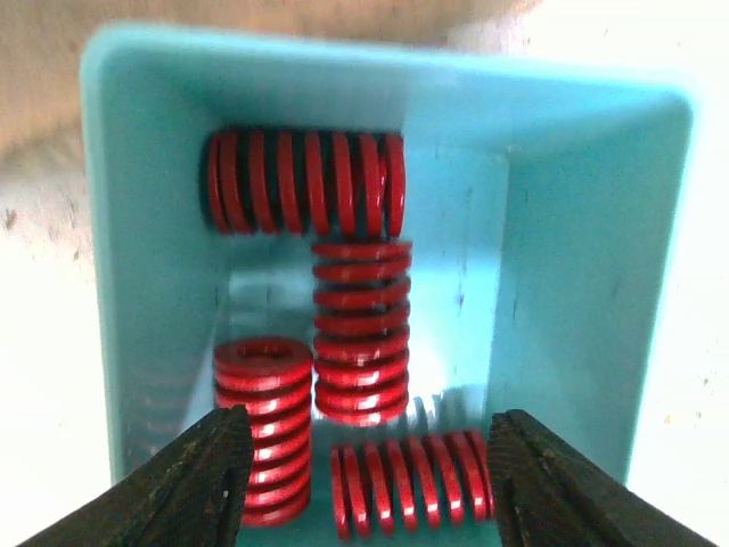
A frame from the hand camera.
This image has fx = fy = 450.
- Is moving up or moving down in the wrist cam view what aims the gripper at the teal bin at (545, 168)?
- up
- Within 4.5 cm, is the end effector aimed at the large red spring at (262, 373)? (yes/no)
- yes
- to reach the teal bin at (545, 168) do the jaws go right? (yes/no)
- yes
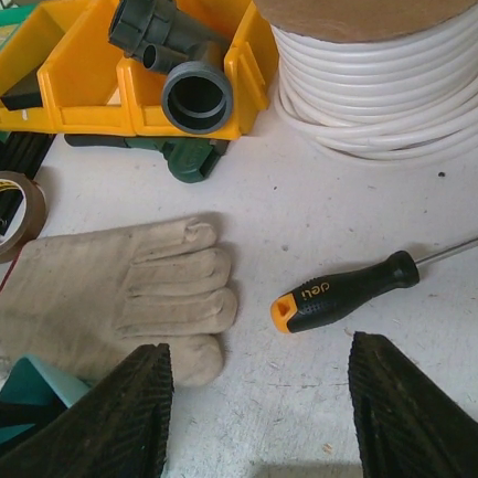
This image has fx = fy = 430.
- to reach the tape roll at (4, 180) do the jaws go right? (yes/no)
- no
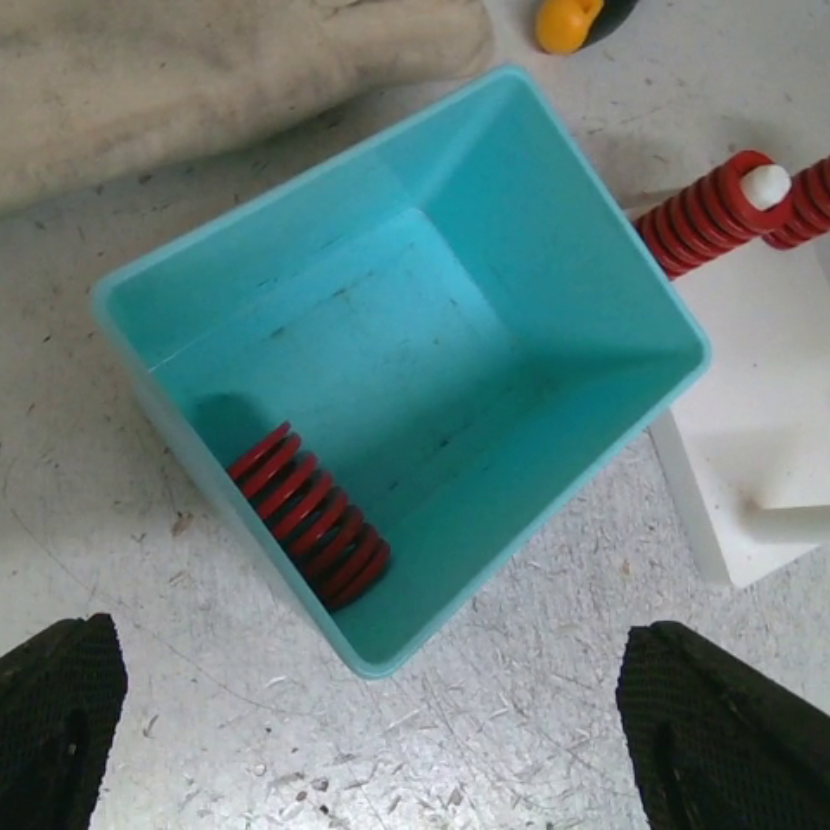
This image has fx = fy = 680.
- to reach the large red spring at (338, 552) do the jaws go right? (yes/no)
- no
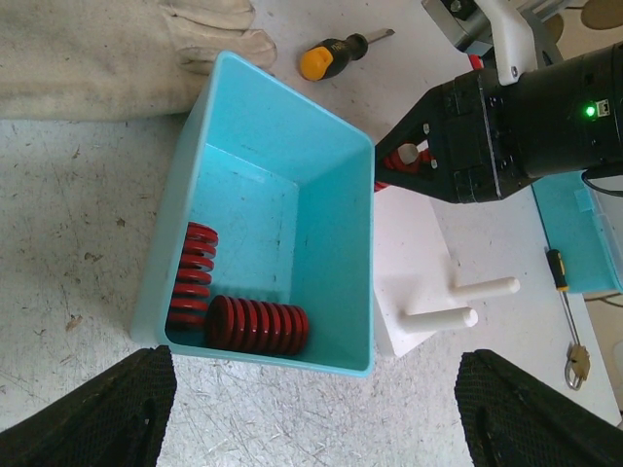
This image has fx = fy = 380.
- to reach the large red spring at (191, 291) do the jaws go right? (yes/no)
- no
